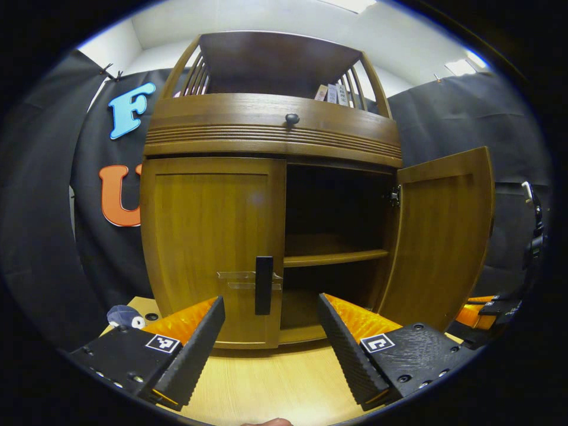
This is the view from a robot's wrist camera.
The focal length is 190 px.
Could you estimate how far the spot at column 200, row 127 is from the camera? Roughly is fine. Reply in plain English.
11 inches from the camera.
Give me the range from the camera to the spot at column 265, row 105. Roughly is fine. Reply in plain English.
12 inches or so.
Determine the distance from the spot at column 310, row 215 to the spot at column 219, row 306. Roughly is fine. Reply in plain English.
Somewhere around 21 inches.
